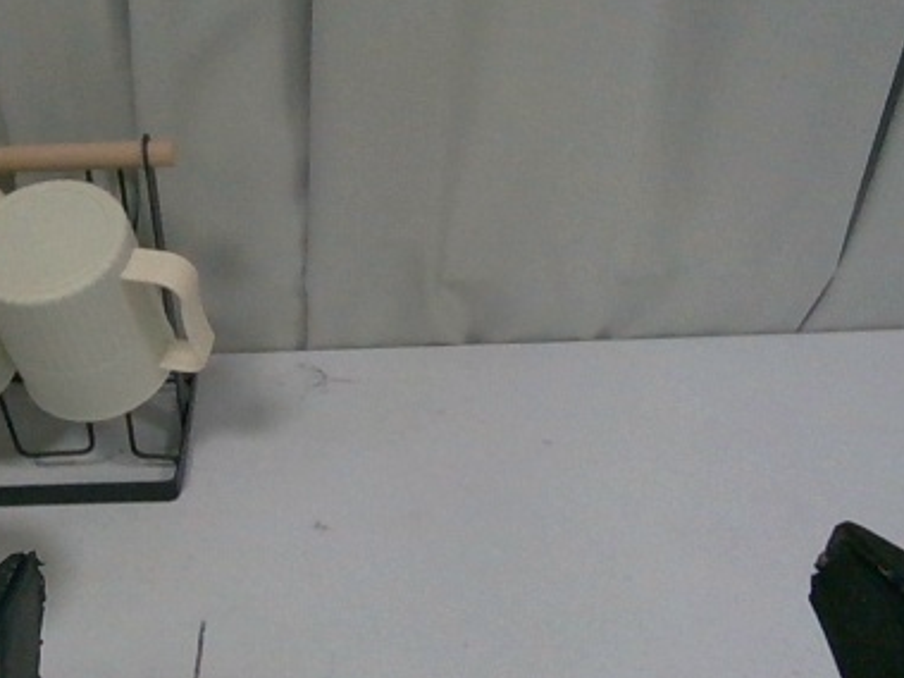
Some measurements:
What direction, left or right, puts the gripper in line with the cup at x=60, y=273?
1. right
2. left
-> 2
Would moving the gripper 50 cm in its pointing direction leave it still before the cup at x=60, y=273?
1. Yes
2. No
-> 2
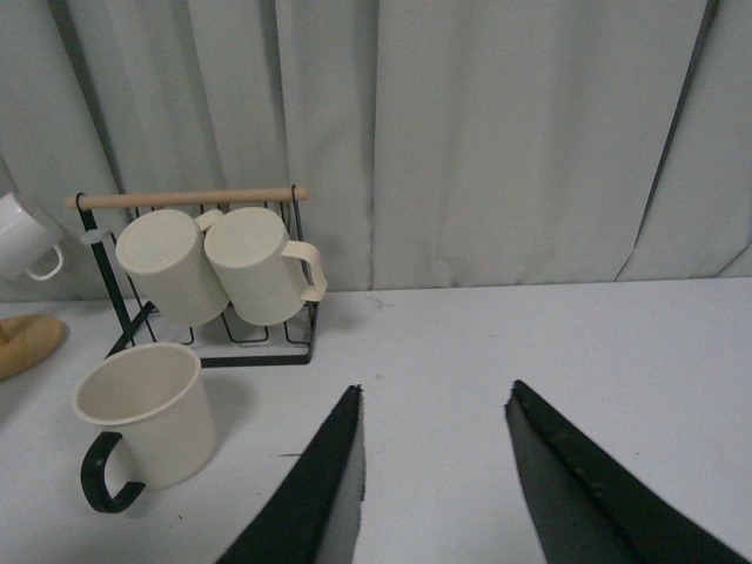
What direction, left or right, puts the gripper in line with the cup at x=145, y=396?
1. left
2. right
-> 1
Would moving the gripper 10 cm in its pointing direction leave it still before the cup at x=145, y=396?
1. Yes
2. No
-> 1
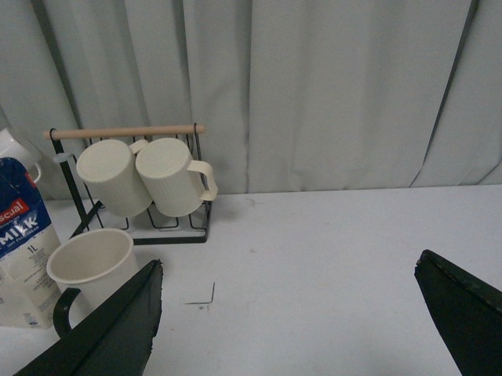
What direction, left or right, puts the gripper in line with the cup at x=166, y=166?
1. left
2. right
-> 1
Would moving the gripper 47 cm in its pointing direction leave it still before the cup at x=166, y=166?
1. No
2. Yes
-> 1
